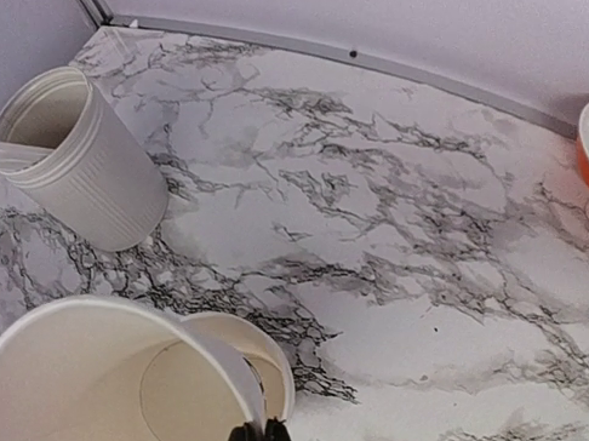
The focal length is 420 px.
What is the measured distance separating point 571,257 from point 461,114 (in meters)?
0.18

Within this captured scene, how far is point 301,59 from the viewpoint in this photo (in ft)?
1.53

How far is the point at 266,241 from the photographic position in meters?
0.37

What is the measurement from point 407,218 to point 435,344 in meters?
0.11

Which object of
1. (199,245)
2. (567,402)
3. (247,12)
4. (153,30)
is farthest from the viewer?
(153,30)

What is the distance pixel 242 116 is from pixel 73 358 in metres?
0.35

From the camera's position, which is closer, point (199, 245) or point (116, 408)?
point (116, 408)

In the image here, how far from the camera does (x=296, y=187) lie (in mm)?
392

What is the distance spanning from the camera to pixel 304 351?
32.5cm

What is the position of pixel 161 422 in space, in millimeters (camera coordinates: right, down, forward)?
(-59, 93, 169)

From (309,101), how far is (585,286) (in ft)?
1.09

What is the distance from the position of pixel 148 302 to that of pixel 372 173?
24.0 cm

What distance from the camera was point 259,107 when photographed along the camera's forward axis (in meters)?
0.44

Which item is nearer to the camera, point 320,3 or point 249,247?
point 249,247

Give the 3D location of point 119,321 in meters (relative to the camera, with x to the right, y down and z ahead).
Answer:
(-0.052, 0.030, 0.115)

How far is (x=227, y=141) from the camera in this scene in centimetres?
42.7

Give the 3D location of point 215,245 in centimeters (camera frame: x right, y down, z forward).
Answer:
(-7.3, 2.3, 37.7)

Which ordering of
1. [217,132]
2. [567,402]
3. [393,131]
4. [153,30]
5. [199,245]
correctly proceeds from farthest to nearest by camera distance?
1. [153,30]
2. [217,132]
3. [393,131]
4. [199,245]
5. [567,402]

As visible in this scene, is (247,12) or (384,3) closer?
(384,3)

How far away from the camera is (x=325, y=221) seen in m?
0.37

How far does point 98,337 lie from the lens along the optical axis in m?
0.12

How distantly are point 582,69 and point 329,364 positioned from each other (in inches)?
14.65

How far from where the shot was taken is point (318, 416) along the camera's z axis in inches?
11.85
